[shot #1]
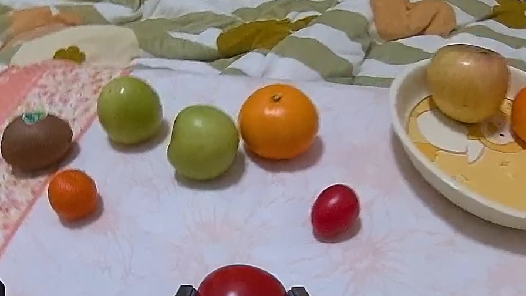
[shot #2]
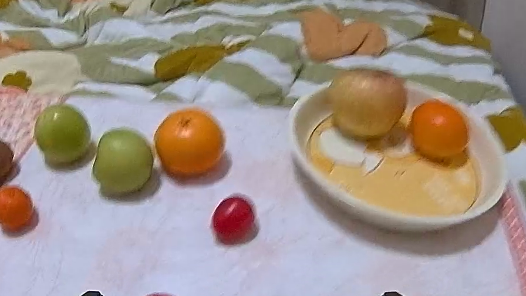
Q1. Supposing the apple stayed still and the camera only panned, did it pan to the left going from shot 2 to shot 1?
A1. yes

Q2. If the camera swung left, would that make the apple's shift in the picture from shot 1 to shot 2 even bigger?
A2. no

